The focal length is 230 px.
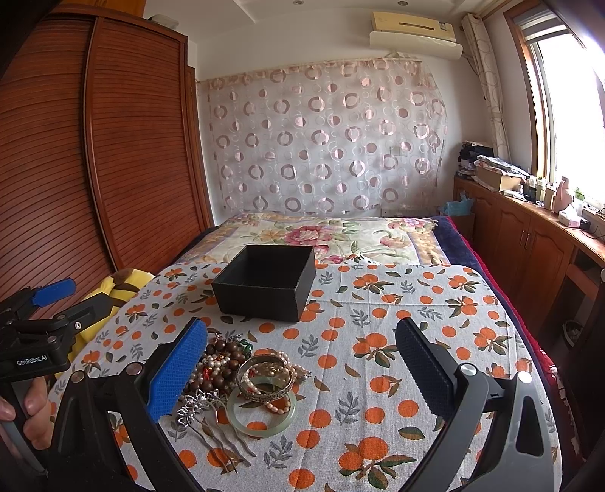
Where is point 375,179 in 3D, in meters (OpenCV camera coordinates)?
(0.683, -0.699, 2.001)

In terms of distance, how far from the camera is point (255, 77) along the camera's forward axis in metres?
1.715

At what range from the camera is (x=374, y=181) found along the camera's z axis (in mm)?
2011

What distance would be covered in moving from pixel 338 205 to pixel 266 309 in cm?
198.9

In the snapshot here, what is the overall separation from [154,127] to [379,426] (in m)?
1.373

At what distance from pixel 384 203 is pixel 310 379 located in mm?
2110

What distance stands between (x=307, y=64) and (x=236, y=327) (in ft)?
7.384

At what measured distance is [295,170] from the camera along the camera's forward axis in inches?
82.37

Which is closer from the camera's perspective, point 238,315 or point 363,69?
point 238,315

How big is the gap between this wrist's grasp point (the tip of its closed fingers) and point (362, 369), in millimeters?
150

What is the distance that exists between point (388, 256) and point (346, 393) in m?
0.879

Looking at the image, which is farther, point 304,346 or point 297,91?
point 297,91

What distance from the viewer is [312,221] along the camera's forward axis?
1468mm

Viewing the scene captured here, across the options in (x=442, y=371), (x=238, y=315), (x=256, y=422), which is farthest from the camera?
(x=238, y=315)

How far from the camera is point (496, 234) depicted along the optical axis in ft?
3.956

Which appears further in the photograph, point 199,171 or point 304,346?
point 199,171

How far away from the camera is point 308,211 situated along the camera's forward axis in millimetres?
2254

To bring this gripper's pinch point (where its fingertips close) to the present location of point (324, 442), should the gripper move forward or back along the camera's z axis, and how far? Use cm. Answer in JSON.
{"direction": "forward", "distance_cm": 2.9}

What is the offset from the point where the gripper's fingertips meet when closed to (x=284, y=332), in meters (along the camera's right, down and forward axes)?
(-0.023, 0.065, 0.168)

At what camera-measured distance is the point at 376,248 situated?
108.8 cm

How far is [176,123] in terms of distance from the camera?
104.8 centimetres

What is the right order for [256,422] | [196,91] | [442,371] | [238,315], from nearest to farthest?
[442,371], [256,422], [238,315], [196,91]

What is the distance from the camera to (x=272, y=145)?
2.014m

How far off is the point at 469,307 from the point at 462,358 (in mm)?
105

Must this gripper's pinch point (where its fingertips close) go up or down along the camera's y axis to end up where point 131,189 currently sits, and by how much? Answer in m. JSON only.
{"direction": "up", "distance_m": 0.336}

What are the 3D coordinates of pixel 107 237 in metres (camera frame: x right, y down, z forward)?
(-0.786, -0.071, 0.703)

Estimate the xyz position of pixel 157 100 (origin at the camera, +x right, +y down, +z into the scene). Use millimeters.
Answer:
(-761, -820, 854)
